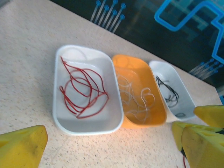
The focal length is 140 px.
**What's the camera's distance to the surface at column 217, row 37? Reply in plain English.**
It's about 602 millimeters away.

**Which is farther away in this picture, the surface at column 131, row 104 or the surface at column 92, row 136? Reply in plain English.**
The surface at column 131, row 104 lies farther out.

**Depth of the surface at column 21, row 162 from the viewer? Reply in plain English.**
I'd say 71 millimeters.

**Measure the straight-line distance from the surface at column 62, row 129 to the surface at column 217, row 37. Reply in plain English.**
Roughly 726 millimeters in a straight line.

**How far apart, point to point, are the surface at column 21, row 162 and the surface at column 131, row 104? Reply in plain English.**
Roughly 395 millimeters in a straight line.

**what is distance of the surface at column 128, row 76 to the camera
Reply in plain English.**
Close to 513 millimeters.

**Need to know the nearer one: the surface at column 168, row 42 or the surface at column 62, row 129. Reply in plain English.**
The surface at column 62, row 129, by the look of it.

